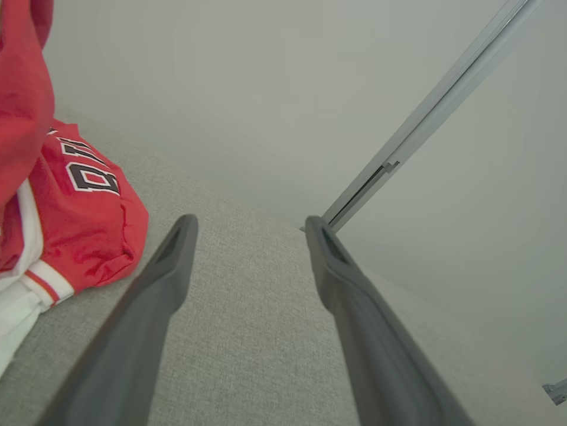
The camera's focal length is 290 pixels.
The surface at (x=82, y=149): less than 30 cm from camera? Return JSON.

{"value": true}

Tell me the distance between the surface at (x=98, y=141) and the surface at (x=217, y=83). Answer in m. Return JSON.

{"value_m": 0.345}

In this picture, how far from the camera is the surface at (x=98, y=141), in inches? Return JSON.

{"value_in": 13.1}

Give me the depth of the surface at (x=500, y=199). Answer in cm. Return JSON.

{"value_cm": 74.7}

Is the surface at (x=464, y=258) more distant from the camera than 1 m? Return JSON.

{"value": false}

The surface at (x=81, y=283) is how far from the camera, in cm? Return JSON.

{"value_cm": 17.6}

